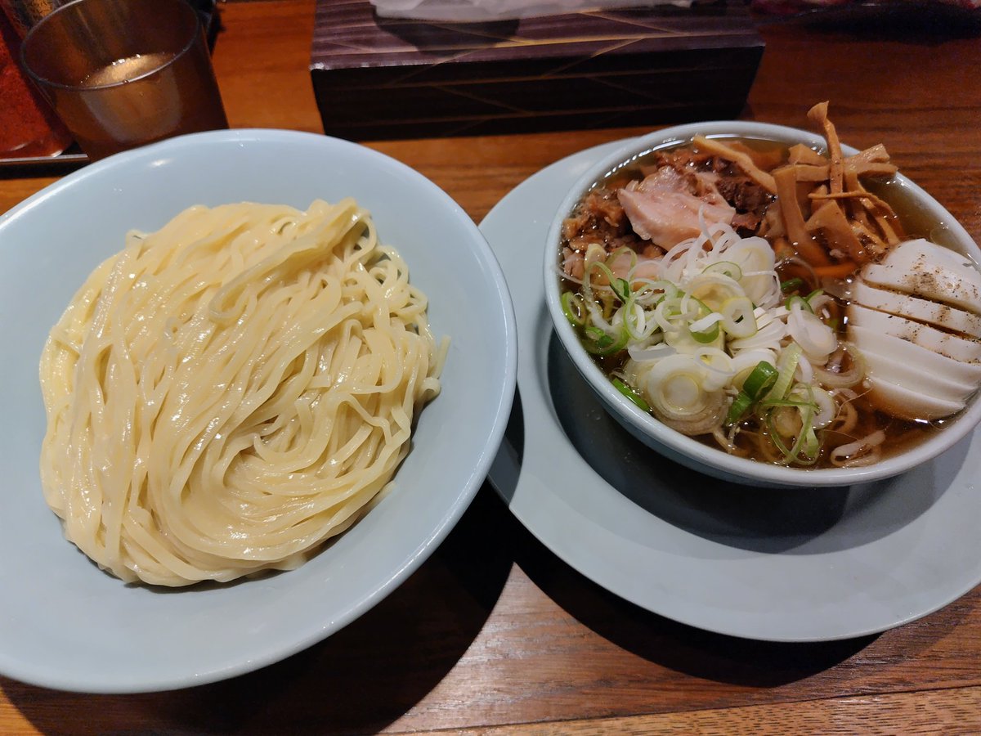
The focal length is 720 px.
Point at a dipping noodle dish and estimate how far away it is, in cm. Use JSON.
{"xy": [235, 389], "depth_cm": 29.3}
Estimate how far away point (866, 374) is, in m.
0.31
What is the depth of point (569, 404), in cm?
35.0
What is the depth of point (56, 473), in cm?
28.8
